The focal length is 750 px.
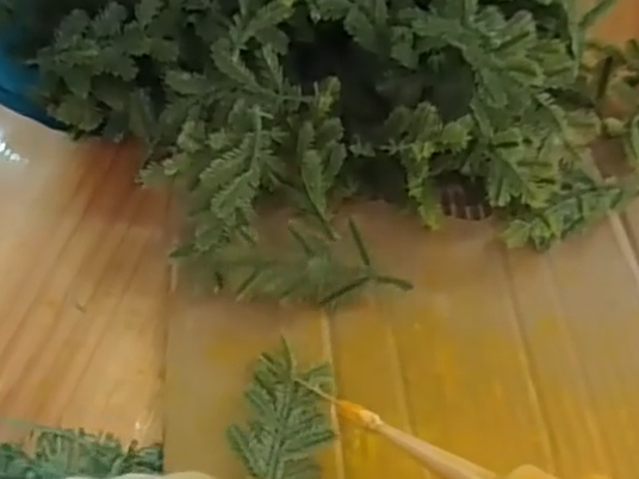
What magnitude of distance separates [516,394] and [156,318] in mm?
176

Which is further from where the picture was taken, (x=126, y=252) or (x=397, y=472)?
(x=126, y=252)

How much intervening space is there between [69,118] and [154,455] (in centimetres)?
19.1

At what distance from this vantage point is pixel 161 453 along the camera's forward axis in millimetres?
330

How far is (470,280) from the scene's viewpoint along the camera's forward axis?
1.208 ft

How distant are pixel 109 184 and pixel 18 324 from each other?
96 mm

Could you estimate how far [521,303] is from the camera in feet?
1.18

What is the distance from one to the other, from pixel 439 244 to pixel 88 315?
182 mm

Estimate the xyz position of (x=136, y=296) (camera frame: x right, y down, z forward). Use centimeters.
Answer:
(-9.4, 2.9, 38.0)

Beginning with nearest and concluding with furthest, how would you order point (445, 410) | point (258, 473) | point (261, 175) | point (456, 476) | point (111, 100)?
point (456, 476), point (258, 473), point (445, 410), point (261, 175), point (111, 100)

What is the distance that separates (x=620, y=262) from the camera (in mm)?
370

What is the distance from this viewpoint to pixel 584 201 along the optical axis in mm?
381

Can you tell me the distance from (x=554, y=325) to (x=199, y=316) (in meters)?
0.17

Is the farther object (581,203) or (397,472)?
(581,203)

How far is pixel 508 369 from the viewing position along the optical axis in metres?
0.34

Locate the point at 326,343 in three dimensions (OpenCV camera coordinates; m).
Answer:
(0.003, 0.050, 0.358)

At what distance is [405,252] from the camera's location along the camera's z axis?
380 millimetres

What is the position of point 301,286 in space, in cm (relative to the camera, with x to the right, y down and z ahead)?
(-0.9, 2.3, 36.3)

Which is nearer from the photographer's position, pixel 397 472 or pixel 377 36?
pixel 397 472

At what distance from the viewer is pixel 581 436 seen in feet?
1.06

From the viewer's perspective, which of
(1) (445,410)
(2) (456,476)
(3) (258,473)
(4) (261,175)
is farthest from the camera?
(4) (261,175)

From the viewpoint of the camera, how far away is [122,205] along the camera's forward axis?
0.42 m

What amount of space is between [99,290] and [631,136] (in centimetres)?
29.0
